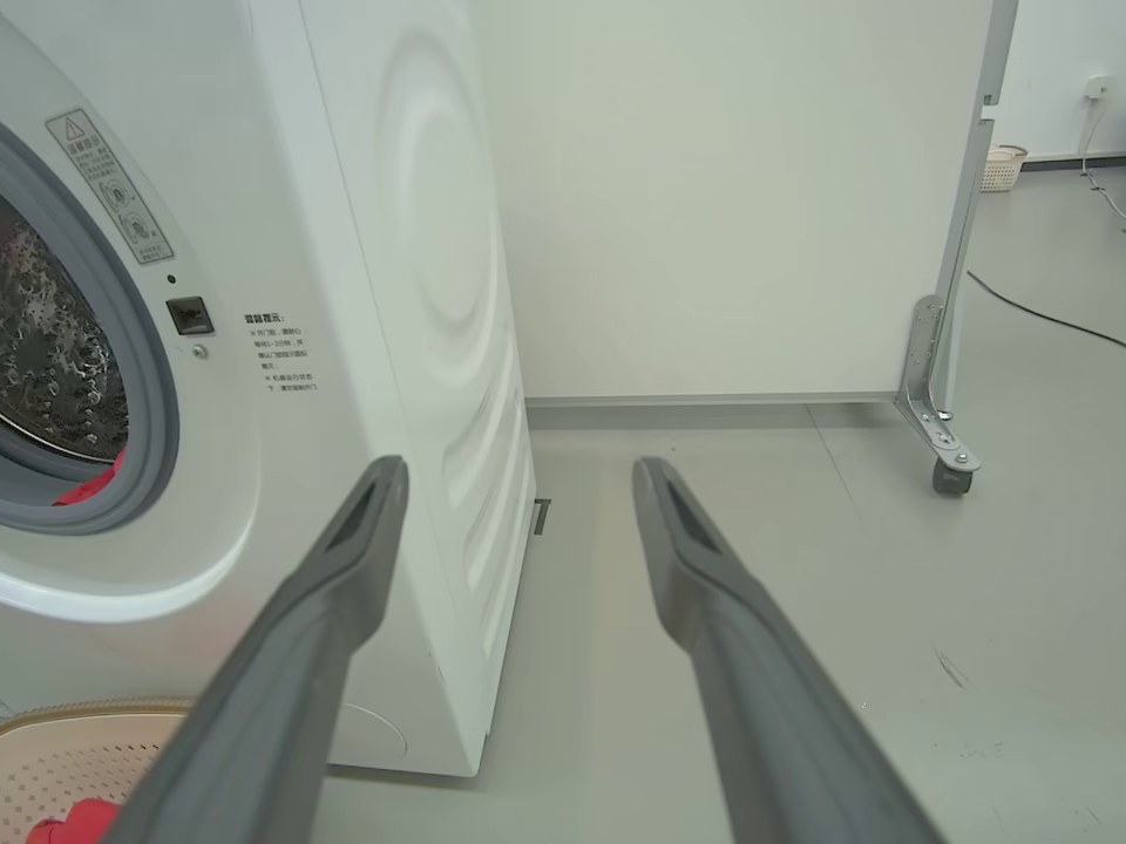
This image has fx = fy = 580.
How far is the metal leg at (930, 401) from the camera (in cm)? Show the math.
Real size ~ 25.2 cm
Edge pixels: (913, 323), (951, 494)
Size in the image = sqrt((951 - 913)**2 + (494 - 323)**2) = 175 px
Depth = focal length * real size / size in the image = 580 * 25.2 / 175 = 83.5 cm
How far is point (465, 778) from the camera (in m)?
0.554
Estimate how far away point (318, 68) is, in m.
0.272
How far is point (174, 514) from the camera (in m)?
0.411
